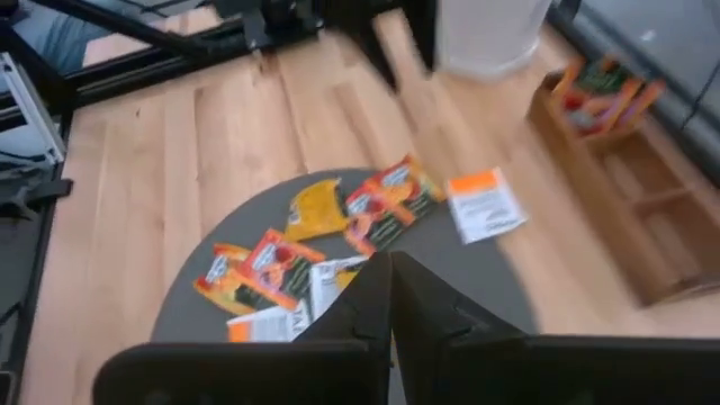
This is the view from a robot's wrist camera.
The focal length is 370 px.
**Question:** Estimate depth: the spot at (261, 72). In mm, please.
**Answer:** 555 millimeters

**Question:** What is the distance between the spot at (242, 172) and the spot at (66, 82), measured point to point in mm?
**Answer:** 345 millimeters

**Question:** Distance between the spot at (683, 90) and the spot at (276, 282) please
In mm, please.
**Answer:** 1799 millimeters

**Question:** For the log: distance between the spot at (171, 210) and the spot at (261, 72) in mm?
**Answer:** 250 millimeters

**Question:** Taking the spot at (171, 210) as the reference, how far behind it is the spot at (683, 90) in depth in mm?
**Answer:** 973 millimeters

